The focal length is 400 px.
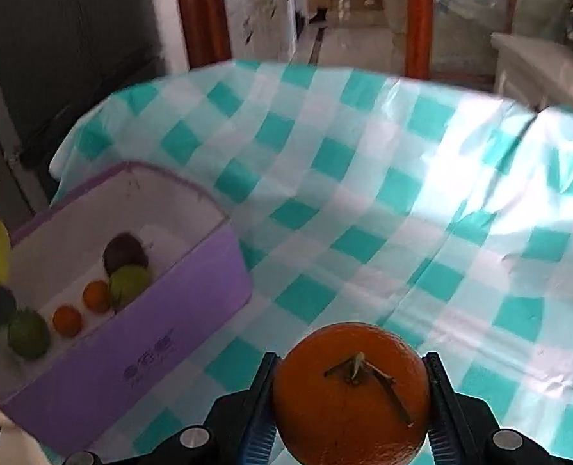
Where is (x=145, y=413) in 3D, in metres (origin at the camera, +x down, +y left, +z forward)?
(0.178, 0.150, 0.354)

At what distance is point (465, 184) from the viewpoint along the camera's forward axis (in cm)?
48.4

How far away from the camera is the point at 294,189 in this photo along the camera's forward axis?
0.592 m

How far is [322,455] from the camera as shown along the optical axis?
0.090m

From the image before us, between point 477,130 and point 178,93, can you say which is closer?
point 477,130

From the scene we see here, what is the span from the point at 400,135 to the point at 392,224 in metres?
0.126

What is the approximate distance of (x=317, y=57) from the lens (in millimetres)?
3328

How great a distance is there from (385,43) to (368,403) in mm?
4024

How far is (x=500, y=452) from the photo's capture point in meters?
0.063

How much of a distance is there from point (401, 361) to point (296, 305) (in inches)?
13.48

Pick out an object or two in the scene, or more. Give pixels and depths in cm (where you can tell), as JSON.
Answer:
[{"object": "dark fridge", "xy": [29, 2]}, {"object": "round table", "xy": [540, 238], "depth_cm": 42.4}, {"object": "purple box", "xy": [144, 347], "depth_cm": 34.4}]

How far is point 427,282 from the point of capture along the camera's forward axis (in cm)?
43.6

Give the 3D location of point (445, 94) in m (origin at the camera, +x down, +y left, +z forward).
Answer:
(-0.188, -0.202, 0.471)

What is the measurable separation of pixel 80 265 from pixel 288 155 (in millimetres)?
353

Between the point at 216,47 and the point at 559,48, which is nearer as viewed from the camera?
the point at 559,48

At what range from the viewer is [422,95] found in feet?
1.601

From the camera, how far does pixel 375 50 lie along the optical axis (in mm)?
3367

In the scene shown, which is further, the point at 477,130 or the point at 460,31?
the point at 460,31
